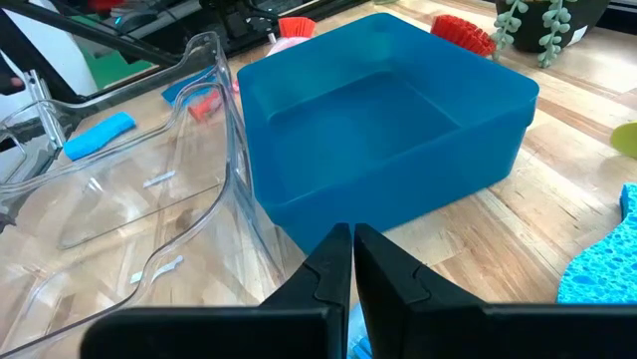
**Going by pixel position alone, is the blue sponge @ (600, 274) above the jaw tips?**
No.

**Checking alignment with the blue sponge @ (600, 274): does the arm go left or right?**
I'd say right.

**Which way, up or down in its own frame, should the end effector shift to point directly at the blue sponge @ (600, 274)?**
It's down.

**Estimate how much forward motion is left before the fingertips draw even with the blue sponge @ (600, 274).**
Approx. 4.0 centimetres.

